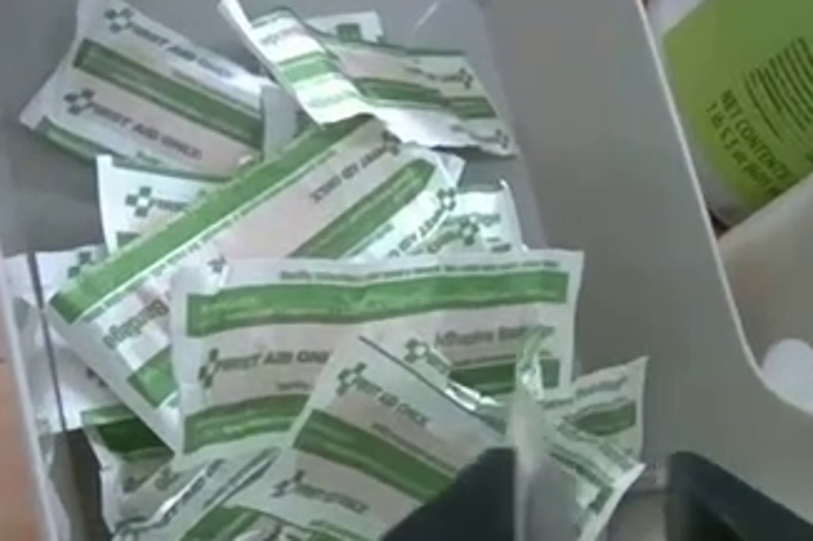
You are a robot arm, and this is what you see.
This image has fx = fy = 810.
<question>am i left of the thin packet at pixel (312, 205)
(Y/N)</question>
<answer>N</answer>
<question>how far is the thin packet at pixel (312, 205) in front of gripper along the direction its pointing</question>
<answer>about 66 millimeters</answer>
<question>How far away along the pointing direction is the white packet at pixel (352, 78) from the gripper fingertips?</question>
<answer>about 82 millimeters</answer>
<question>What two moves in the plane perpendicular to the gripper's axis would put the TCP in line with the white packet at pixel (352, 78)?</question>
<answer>46 millimeters to the left and 53 millimeters up</answer>
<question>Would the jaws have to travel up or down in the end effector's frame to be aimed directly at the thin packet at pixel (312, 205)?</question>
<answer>up</answer>
